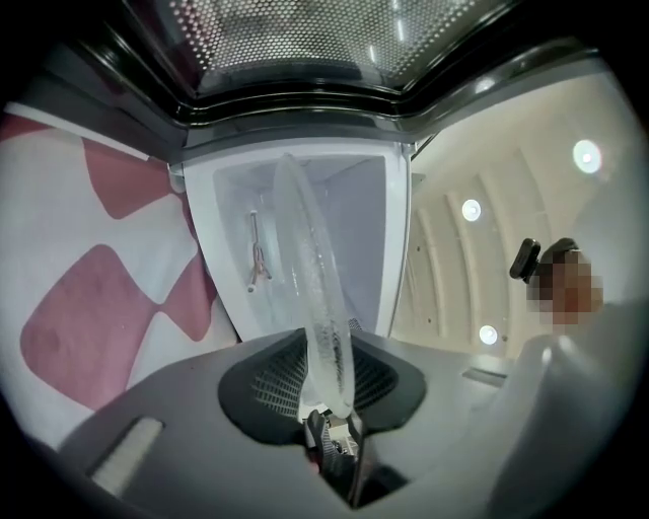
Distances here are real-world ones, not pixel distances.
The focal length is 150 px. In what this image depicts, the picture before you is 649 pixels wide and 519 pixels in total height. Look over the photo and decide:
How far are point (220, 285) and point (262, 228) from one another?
0.201m

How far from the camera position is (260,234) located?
313 millimetres

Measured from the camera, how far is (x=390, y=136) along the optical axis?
0.112m

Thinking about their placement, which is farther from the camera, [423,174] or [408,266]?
[408,266]

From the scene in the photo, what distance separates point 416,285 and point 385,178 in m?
5.727

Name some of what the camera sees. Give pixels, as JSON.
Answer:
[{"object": "plate", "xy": [309, 293]}]

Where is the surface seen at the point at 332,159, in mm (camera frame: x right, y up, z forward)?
(12, 104, 144)

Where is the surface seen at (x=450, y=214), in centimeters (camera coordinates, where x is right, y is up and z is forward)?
(378.4, 129.4, 360.5)

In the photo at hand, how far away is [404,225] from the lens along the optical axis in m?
0.175

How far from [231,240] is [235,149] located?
93 mm

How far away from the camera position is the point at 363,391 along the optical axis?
73mm

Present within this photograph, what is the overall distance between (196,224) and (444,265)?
5.348 meters

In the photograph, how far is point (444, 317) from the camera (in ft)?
12.218

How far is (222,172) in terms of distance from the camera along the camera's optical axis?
0.395ft

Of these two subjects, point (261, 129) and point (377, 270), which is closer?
point (261, 129)

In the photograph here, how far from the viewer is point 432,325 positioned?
4094mm

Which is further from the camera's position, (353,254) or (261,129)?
(353,254)

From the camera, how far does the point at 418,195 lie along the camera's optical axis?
4.279 metres
